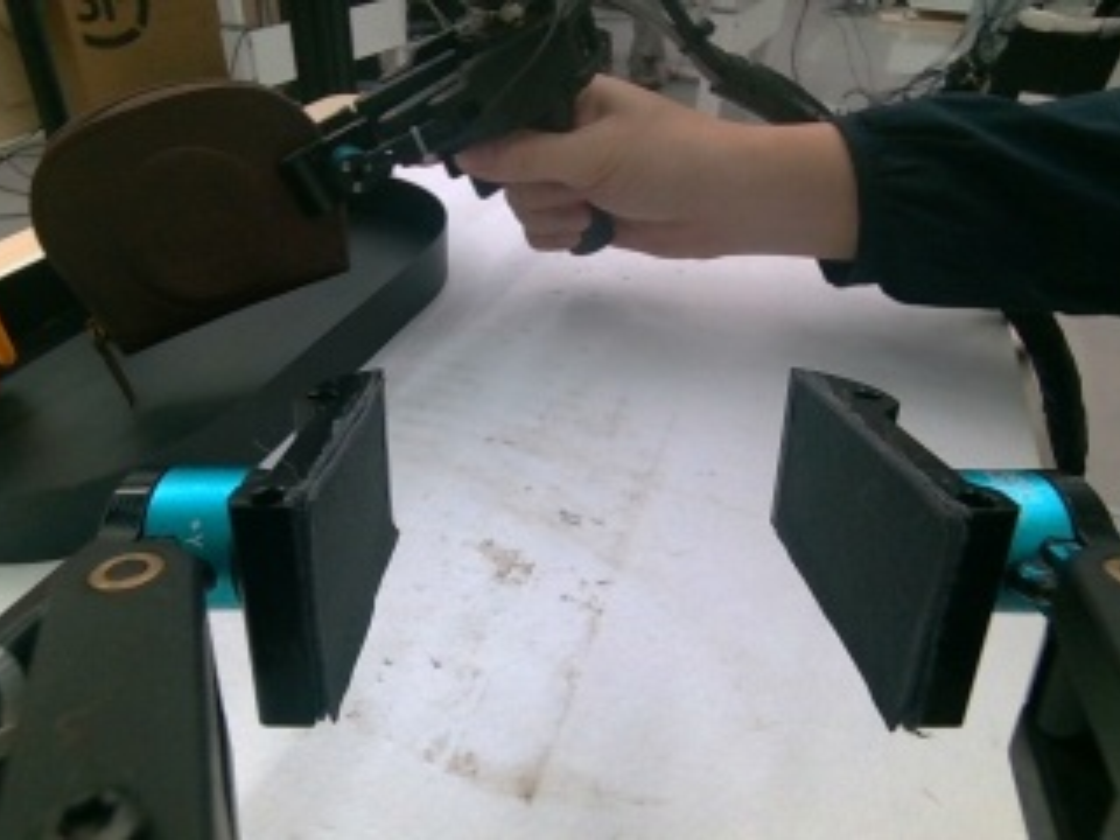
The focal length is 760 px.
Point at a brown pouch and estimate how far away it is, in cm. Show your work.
Location: (176, 232)
Edges: (48, 255), (277, 168)
Span in the image = √((277 - 48)² + (255 - 168)²) = 245 px
Real span ≈ 8.5 cm
Distance = focal length × real span / span in the image = 760 × 8.5 / 245 = 26.4 cm
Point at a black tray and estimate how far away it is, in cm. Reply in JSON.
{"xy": [61, 435], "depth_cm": 29.7}
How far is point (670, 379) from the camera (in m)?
0.344
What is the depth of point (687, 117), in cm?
32.8
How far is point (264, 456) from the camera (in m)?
0.289
